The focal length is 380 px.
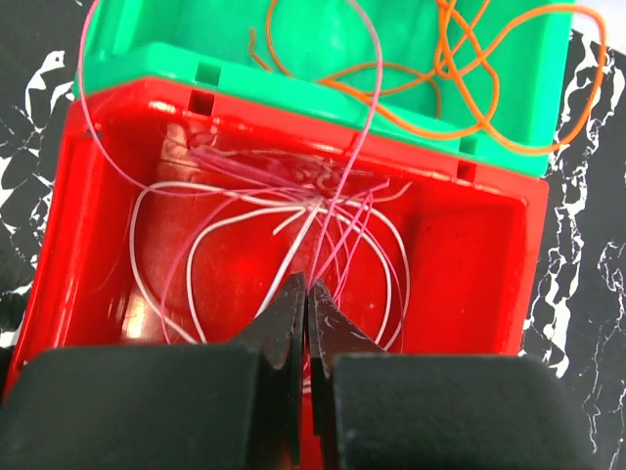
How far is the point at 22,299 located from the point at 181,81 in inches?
5.22

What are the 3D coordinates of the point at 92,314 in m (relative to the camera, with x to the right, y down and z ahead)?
(-0.089, 0.031, 0.152)

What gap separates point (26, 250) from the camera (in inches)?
6.77

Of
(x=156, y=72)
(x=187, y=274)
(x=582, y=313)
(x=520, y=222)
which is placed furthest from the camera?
(x=582, y=313)

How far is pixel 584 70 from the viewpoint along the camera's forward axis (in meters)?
0.24

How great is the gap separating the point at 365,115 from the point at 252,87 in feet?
0.12

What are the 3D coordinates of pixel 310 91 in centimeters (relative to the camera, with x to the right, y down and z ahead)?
(-0.1, -4.6, 11.8)

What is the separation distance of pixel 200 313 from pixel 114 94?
105mm

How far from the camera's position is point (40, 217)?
0.569 feet

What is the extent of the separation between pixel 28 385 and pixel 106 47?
0.15m

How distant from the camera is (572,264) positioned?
9.19 inches

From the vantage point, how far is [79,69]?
142 millimetres

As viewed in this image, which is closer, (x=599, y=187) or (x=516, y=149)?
(x=516, y=149)

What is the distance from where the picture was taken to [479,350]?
14.3 cm

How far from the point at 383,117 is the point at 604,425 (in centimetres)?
24.9

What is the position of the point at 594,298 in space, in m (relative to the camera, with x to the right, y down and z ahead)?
(0.175, 0.037, 0.236)

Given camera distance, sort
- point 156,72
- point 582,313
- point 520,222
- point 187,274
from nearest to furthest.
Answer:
point 156,72, point 520,222, point 187,274, point 582,313

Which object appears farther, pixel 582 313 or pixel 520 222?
pixel 582 313

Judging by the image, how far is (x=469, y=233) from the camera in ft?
0.53

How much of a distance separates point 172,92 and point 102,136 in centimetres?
4.2

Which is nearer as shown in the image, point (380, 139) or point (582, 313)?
point (380, 139)

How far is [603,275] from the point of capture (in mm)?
238

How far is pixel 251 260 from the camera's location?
0.625ft
